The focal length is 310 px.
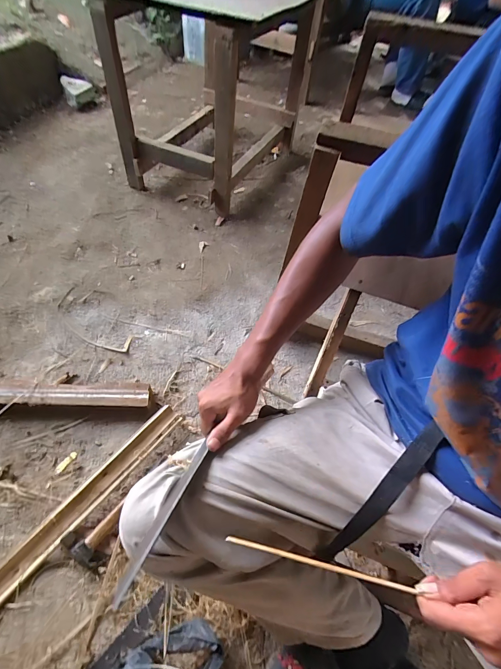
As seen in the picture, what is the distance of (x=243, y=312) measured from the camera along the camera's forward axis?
97.7cm

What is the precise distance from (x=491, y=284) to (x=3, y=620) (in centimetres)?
80.6

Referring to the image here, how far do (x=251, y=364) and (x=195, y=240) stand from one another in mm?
859

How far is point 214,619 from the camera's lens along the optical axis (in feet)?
1.542

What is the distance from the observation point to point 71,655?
42.0 centimetres

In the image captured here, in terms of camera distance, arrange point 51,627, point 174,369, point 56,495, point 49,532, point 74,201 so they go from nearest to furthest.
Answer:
point 51,627
point 49,532
point 56,495
point 174,369
point 74,201

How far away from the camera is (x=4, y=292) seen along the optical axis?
3.001 ft

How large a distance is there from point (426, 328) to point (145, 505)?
1.246ft

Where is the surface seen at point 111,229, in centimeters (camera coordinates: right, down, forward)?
(-52.6, -37.6, 117.2)

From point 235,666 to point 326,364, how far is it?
54.2 cm

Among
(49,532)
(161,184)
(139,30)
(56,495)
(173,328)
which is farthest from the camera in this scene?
(139,30)

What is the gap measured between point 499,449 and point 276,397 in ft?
1.773

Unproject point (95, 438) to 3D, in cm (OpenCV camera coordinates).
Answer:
(-36.9, 25.2, 68.0)

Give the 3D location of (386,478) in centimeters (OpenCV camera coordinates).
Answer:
(15.8, 17.3, 35.3)

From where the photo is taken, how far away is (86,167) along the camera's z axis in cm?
138.7

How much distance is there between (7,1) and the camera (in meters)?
1.839

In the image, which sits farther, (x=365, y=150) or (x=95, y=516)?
(x=95, y=516)

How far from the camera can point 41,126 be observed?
149.5 cm

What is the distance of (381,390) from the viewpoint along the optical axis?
1.413 ft

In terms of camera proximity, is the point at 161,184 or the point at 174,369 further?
the point at 161,184

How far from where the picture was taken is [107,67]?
3.735 feet

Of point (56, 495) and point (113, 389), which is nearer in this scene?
point (56, 495)

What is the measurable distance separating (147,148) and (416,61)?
1.677m
